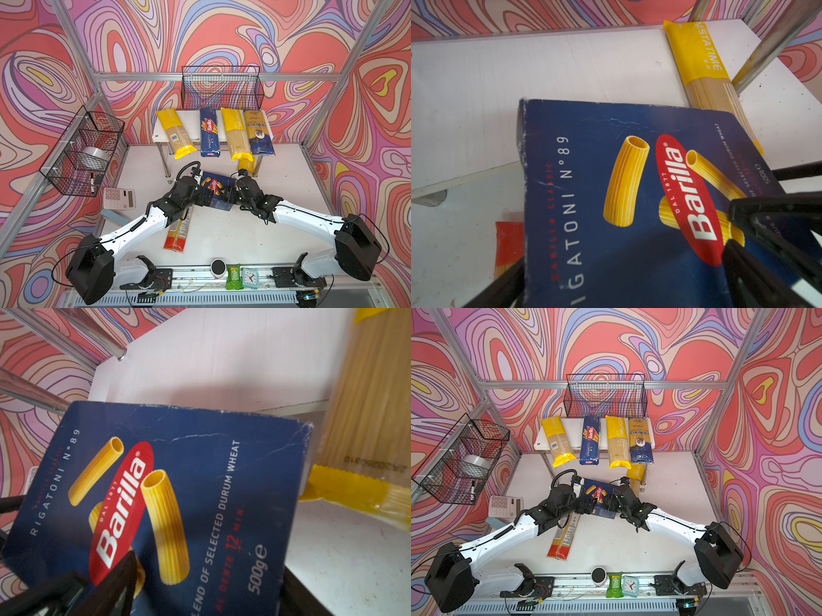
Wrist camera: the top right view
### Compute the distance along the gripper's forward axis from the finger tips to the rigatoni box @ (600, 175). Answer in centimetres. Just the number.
2.5

